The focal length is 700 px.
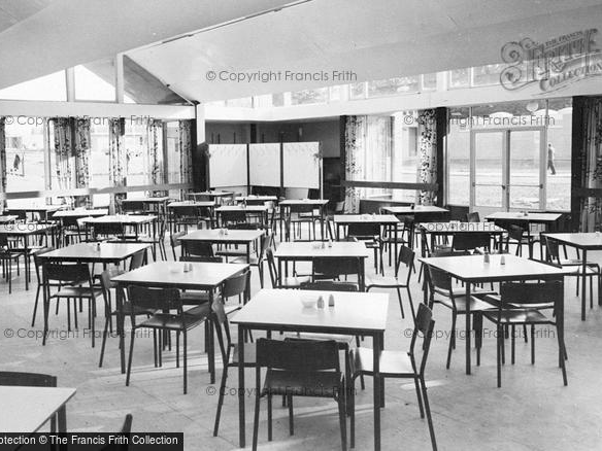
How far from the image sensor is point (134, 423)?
4.62 metres

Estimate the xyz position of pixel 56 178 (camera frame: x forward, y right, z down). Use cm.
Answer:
(1495, -531, -102)

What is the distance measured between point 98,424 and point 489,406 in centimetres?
268

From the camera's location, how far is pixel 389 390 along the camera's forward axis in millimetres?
5174

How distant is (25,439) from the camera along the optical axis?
268 cm

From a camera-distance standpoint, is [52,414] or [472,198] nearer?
[52,414]

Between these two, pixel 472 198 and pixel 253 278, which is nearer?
pixel 253 278

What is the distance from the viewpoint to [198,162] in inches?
679

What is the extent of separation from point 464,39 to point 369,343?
615cm

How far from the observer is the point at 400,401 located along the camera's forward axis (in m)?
4.96

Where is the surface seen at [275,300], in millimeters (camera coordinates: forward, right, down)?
(4841, -176, 520)

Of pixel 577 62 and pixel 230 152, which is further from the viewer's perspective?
pixel 230 152

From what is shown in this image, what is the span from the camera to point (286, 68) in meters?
13.2

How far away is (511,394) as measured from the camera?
5.11 meters

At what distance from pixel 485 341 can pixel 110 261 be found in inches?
144

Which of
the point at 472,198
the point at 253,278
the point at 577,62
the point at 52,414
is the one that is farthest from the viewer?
the point at 472,198

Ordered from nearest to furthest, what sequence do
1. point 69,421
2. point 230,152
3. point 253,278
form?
point 69,421 < point 253,278 < point 230,152

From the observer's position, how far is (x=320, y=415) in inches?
185

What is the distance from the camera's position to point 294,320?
14.0ft

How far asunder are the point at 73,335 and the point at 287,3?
430cm

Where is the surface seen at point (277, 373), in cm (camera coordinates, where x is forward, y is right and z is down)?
(425, -14, 90)

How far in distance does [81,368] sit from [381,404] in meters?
2.61

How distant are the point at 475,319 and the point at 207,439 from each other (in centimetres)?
266
